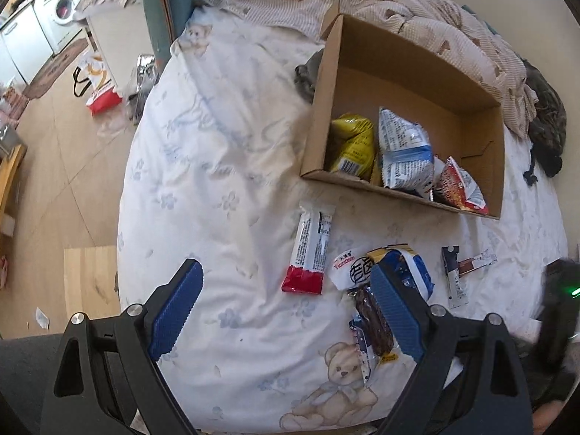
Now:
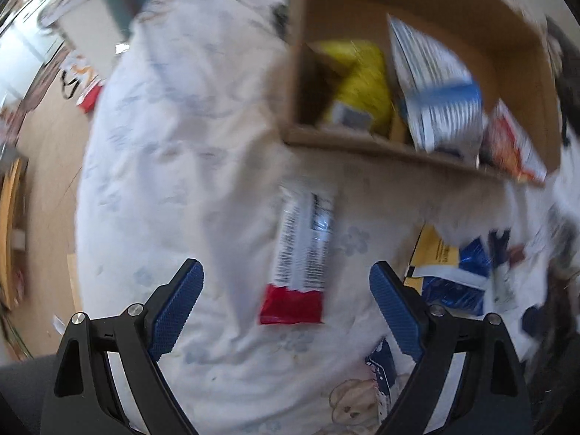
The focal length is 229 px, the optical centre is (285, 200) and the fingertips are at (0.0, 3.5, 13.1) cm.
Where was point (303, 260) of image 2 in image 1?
[312, 251]
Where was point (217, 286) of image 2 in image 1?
[252, 268]
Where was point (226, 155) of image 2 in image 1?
[263, 180]
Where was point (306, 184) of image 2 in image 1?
[315, 205]
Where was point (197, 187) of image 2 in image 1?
[246, 199]
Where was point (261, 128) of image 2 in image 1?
[288, 166]
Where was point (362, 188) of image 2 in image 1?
[350, 211]
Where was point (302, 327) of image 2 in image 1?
[308, 298]
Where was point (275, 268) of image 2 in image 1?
[296, 255]
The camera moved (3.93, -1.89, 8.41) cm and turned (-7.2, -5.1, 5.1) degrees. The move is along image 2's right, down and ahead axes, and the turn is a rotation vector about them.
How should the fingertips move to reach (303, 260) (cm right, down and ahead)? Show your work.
Same point in image 1: (312, 251)
Lens distortion: small
Without the rotation = (312, 251) rotated by (7.2, 5.1, -5.1) degrees = (335, 219)
Shift in y = 219 − 260 = -41 px
Pixels from centre = 219 − 200 = 19 px
Depth = (focal length × move down − pixels from centre × move ahead) ÷ shift = (229 × (-1.89) − 19 × 8.41) ÷ (-41) = (-432.81 − 159.79) ÷ (-41) = -592.6 ÷ (-41) = 14.5 cm
Right of the camera = (x − centre x) × depth ÷ focal length = (303 − 285) × 14.5 ÷ 229 = 1.1 cm
Down from the camera = (y − centre y) × depth ÷ focal length = (260 − 200) × 14.5 ÷ 229 = 3.8 cm
From the fingertips = (right, down, depth) − fingertips = (1.1, 3.8, 14.5) − (0.0, 3.5, 13.1) = (1.1, 0.3, 1.4) cm
Between the fingers? maybe
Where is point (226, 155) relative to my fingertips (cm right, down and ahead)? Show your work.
Same point in image 1: (263, 180)
Lens distortion: small
Without the rotation = (263, 180) rotated by (7.2, 5.1, -5.1) degrees = (280, 152)
Shift in x = 280 − 226 = 54 px
Pixels from centre = 280 − 285 = -5 px
Depth = (focal length × move right − pixels from centre × move ahead) ÷ shift = (229 × 3.93 − (-5) × 8.41) ÷ 54 = (899.97 − (-42.05)) ÷ 54 = 942.02 ÷ 54 = 17.4 cm
Right of the camera ≈ -4.7 cm
Down from the camera ≈ -3.5 cm
From the fingertips = (right, down, depth) − fingertips = (-4.7, -3.5, 17.4) − (0.0, 3.5, 13.1) = (-4.7, -7.0, 4.3) cm
Between the fingers? no
